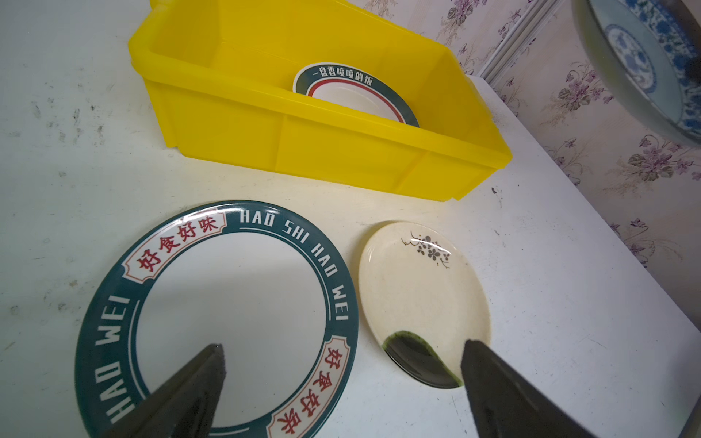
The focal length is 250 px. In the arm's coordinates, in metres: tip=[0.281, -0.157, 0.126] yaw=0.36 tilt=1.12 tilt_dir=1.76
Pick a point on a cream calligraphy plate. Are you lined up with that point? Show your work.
Cream calligraphy plate: pixel (420, 288)
Where the gripper would land, going straight down: (295, 381)
Gap right in the picture ≈ 0.127 m
Gap up in the picture ≈ 0.082 m
Picture right, in the arm's axes = (cos(yaw), sin(yaw)) = (cos(0.36), sin(0.36)) = (0.936, 0.352)
Picture up, in the arm's axes = (-sin(yaw), cos(yaw)) = (-0.352, 0.936)
Move = gap right × picture right + gap up × picture up = 0.127 × (0.936, 0.352) + 0.082 × (-0.352, 0.936) = (0.090, 0.121) m
Goal = tip + move = (0.281, -0.157) + (0.090, 0.121) = (0.371, -0.036) m
Distance to move = √(0.090² + 0.121²) = 0.151 m
Lined up (within 0.02 m)? 0.151 ≥ 0.02, so no
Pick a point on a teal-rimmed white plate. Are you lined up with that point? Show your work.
Teal-rimmed white plate: pixel (234, 276)
Where the gripper would land, going straight down: (295, 381)
Gap right in the picture ≈ -0.057 m
Gap up in the picture ≈ 0.069 m
Picture right, in the arm's axes = (cos(yaw), sin(yaw)) = (cos(0.36), sin(0.36)) = (0.936, 0.352)
Picture up, in the arm's axes = (-sin(yaw), cos(yaw)) = (-0.352, 0.936)
Move = gap right × picture right + gap up × picture up = -0.057 × (0.936, 0.352) + 0.069 × (-0.352, 0.936) = (-0.078, 0.045) m
Goal = tip + move = (0.281, -0.157) + (-0.078, 0.045) = (0.203, -0.112) m
Distance to move = √((-0.078)² + 0.045²) = 0.090 m
Lined up (within 0.02 m)? 0.090 ≥ 0.02, so no
